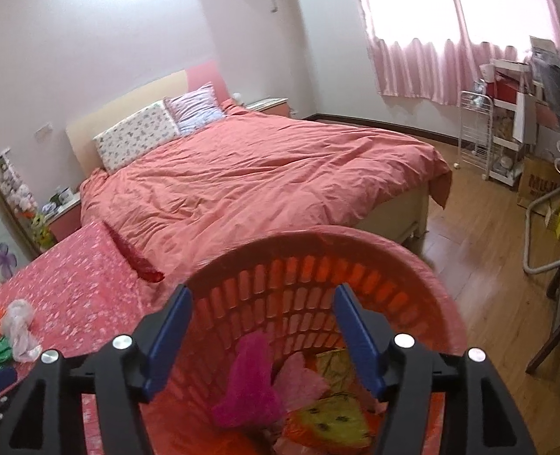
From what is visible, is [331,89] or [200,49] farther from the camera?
[331,89]

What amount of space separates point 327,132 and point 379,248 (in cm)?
115.6

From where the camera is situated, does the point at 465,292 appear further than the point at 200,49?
No

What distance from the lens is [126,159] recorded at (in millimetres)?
1804

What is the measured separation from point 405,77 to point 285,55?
139.1cm

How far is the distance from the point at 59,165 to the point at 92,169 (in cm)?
37.3

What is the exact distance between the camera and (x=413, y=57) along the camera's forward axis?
66.64 inches

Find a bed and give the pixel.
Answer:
(265, 174)

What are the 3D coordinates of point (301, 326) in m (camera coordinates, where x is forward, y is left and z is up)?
(0.365, -0.032, -0.142)

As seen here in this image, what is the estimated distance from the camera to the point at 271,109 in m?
2.320

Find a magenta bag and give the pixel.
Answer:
(250, 392)

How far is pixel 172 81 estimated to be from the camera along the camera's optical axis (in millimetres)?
1994

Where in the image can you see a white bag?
[19, 329]

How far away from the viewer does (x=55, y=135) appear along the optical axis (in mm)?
1601

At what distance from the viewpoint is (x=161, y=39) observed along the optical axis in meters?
1.820

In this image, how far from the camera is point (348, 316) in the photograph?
0.323 feet

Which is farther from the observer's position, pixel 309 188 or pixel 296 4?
pixel 296 4

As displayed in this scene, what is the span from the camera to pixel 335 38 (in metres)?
2.224

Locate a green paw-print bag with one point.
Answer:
(331, 422)

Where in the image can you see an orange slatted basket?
[352, 283]

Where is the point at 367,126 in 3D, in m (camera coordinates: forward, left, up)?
(2.605, -0.940, 1.067)

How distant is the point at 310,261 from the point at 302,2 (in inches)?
124.30

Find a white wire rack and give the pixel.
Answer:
[479,135]
